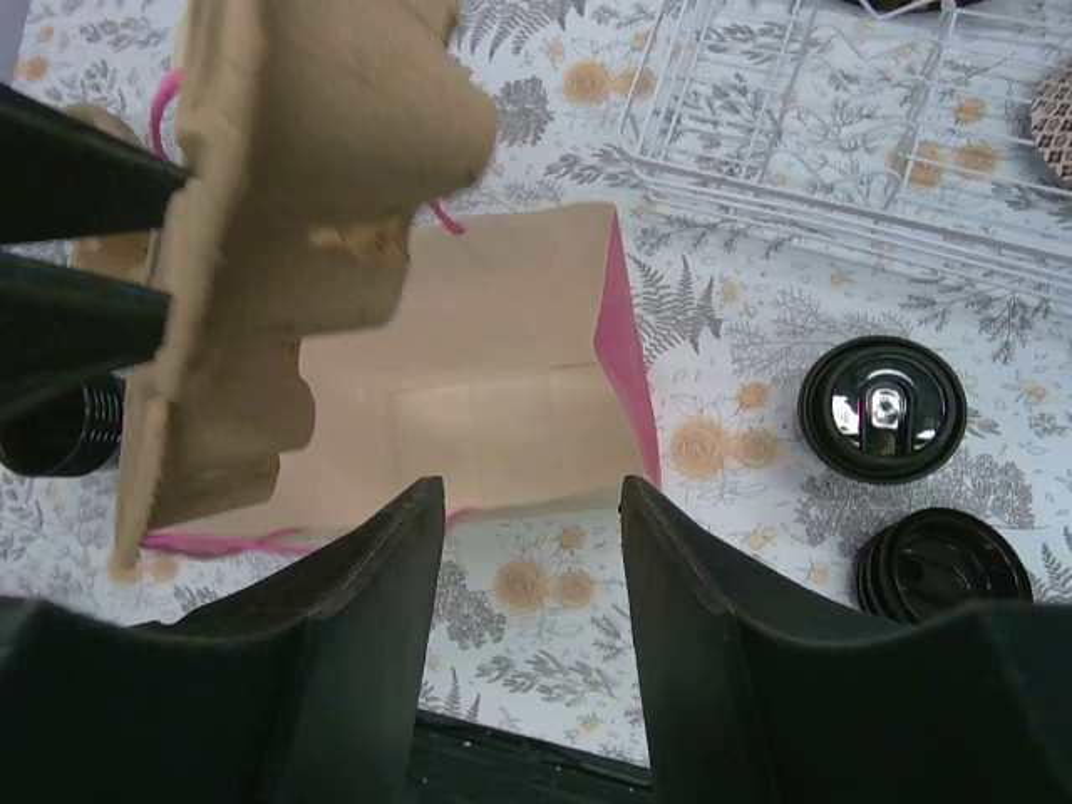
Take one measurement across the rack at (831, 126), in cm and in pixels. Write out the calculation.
Real size ≈ 29.5 cm
Opposite edges: (627, 154), (1037, 154)
Apparent size = 1037 − 627 = 410 px
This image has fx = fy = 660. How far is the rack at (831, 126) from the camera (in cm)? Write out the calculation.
Distance = focal length × real size / apparent size = 660 × 29.5 / 410 = 47.5 cm
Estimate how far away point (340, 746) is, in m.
0.07
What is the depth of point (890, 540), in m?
0.41
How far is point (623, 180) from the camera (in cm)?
52.9
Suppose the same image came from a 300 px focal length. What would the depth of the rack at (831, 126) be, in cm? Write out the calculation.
Distance = focal length × real size / apparent size = 300 × 29.5 / 410 = 21.6 cm
